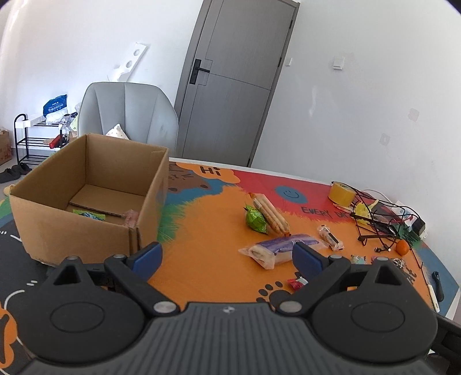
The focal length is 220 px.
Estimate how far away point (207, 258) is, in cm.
28.4
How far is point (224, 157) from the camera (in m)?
2.12
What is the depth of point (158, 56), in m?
1.47
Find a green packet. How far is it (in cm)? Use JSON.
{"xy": [256, 221], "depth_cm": 35.7}
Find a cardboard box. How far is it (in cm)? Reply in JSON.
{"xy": [111, 176], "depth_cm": 33.1}
